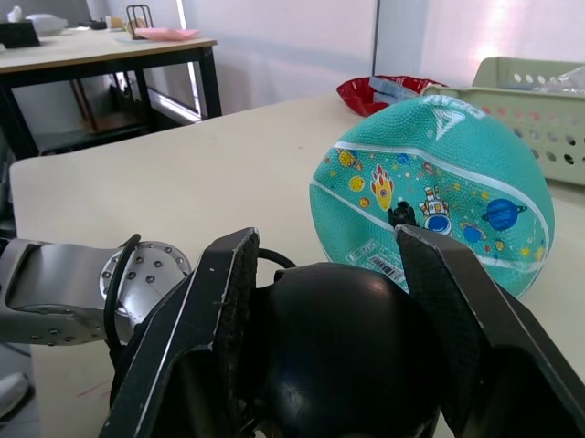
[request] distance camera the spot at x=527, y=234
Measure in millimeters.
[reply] The estimated depth of the spot at x=527, y=234 from the camera is 201 millimeters.
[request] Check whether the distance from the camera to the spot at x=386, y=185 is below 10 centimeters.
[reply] no
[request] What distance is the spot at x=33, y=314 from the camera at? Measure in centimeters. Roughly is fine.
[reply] From the viewpoint of this photo, the spot at x=33, y=314 is 20 centimeters away.
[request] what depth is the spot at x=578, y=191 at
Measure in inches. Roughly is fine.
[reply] Measured from the camera, the spot at x=578, y=191 is 17 inches away.
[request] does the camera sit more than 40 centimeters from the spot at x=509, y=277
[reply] no
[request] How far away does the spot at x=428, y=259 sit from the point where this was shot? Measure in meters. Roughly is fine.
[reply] The depth of the spot at x=428, y=259 is 0.08 meters.
